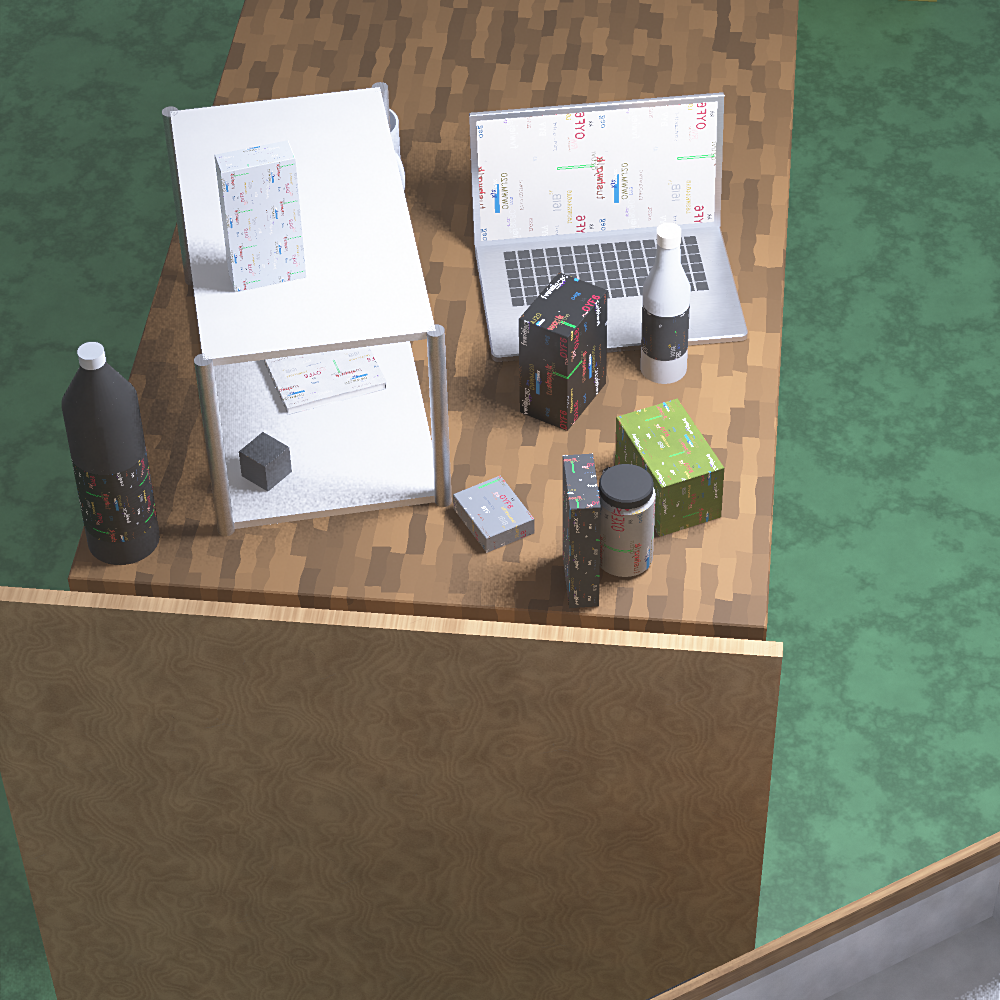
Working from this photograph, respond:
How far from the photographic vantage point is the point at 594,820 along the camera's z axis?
2.85 meters

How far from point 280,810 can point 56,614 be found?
37.5 centimetres

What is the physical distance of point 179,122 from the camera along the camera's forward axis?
3.27m

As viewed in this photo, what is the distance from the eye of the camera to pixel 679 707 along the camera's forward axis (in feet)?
8.85

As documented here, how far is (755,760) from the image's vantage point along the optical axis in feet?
9.02

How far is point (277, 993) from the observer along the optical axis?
10.415 ft

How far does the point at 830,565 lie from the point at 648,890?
1142 millimetres

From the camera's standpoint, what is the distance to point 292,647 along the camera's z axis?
8.851ft

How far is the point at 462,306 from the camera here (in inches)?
135.44

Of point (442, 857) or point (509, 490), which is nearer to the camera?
point (442, 857)

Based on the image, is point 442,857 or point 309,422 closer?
point 442,857

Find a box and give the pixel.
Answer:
(261, 215)

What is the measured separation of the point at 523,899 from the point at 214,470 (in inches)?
24.56

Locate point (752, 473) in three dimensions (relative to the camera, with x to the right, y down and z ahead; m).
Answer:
(0.314, -0.033, 3.213)

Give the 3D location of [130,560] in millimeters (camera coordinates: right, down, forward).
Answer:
(-446, 73, 3120)

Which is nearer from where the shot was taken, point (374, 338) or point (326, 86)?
point (374, 338)

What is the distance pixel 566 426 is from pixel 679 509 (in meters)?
0.22

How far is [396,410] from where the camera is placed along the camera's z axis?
3286 mm
